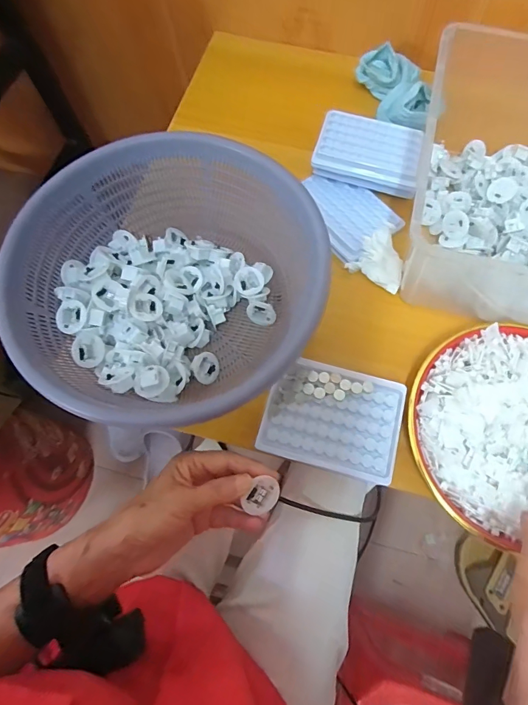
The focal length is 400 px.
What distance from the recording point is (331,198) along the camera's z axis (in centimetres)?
47.7

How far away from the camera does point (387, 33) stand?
0.543 meters

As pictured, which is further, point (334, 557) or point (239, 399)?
point (334, 557)

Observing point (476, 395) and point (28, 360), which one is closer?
point (28, 360)

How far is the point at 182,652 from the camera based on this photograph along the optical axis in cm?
34.5

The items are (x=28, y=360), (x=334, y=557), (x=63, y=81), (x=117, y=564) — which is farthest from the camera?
(x=63, y=81)

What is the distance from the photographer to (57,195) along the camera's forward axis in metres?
0.386

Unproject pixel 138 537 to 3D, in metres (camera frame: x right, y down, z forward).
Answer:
(-0.088, 0.130, 0.300)

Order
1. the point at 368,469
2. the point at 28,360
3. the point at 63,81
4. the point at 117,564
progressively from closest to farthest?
the point at 117,564, the point at 28,360, the point at 368,469, the point at 63,81

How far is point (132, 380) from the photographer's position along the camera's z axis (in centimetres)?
38.5

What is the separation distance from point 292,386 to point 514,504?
22.8 cm

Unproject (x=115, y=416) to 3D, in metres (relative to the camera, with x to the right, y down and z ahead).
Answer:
(-0.117, 0.050, 0.334)

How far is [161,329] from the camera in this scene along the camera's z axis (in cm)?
42.4

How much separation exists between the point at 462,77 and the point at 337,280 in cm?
32.2

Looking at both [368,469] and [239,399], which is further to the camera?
[368,469]

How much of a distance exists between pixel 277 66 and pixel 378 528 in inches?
32.93

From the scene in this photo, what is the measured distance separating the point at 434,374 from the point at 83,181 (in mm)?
399

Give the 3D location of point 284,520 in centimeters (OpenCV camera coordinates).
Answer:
(2.4, 17.6, 43.7)

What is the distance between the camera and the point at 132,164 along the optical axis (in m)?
0.420

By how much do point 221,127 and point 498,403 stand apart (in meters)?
0.505

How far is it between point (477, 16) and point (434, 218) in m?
0.277

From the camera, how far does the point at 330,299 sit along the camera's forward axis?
1.613 ft

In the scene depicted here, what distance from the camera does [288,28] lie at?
589 mm
